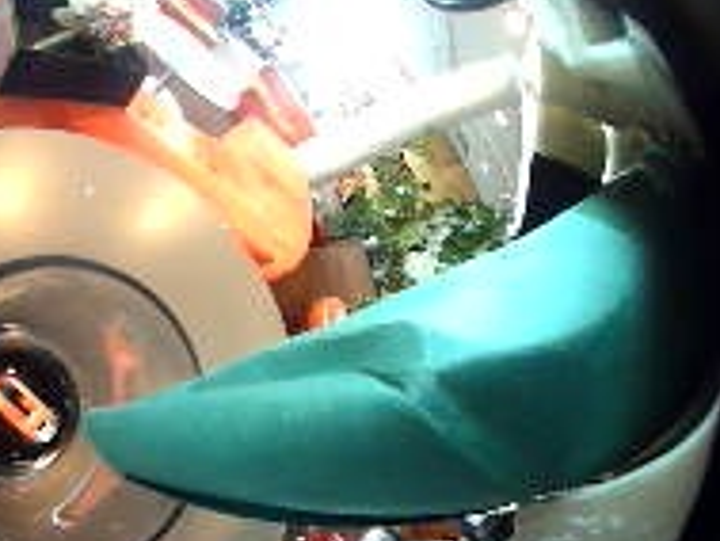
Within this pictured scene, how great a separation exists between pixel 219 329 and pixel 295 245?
1520 mm

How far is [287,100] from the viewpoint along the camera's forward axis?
3.16m

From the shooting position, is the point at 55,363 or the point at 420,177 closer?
the point at 55,363

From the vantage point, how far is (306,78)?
4965 mm

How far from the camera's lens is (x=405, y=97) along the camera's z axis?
116.44 inches

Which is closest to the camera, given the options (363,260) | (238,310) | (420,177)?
(238,310)

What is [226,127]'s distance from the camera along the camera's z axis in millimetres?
2585

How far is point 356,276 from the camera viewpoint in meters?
5.21

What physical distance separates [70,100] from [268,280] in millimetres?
1220

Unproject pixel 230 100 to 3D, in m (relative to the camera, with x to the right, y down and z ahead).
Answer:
(-0.746, -1.180, 1.661)

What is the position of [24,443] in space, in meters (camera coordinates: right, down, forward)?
(-0.225, 0.127, 0.079)

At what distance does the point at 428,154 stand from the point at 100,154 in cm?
753.2

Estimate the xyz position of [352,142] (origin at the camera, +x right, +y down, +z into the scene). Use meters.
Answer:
(-0.005, -1.349, 3.065)

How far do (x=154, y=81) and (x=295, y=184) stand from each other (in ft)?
4.68

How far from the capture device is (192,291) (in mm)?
428

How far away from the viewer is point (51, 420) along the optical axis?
0.11 meters

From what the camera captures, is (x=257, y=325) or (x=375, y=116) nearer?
(x=257, y=325)

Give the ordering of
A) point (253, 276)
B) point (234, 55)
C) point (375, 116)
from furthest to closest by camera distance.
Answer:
point (234, 55)
point (375, 116)
point (253, 276)

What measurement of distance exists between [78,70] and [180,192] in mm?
378

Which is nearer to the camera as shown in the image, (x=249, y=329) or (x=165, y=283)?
(x=165, y=283)

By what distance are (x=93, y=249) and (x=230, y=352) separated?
30.8cm

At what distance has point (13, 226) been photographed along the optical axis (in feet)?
0.51

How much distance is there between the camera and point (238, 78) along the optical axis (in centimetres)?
365.7
